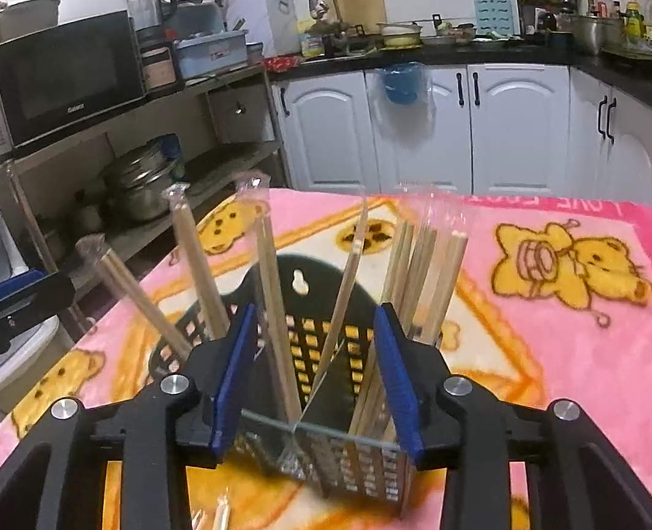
The spot at pixel (100, 378) has a depth from the camera of thirty-seven centimetres.
Judging by eye, the spot at pixel (435, 371) is nine centimetres from the camera.
The spot at pixel (225, 48) has a depth from the camera of one hundred twenty-eight centimetres.
The range from the camera to the spot at pixel (613, 302) is thirty-three centimetres.
